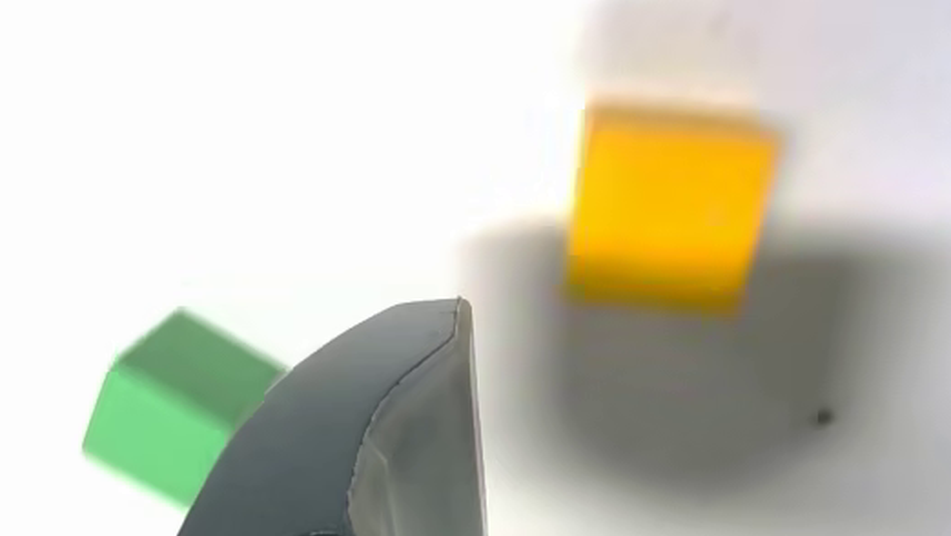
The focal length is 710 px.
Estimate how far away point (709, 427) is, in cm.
22.4
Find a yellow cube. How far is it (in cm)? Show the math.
Pixel: (674, 206)
Opposite edges: (572, 195), (764, 215)
Size in pixels = sqrt((764 - 572)**2 + (215 - 195)**2) = 193 px
Physical size ~ 4.1 cm
Depth = focal length * physical size / size in pixels = 710 * 4.1 / 193 = 15.1 cm
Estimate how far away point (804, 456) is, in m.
0.224
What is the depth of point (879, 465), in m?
0.222
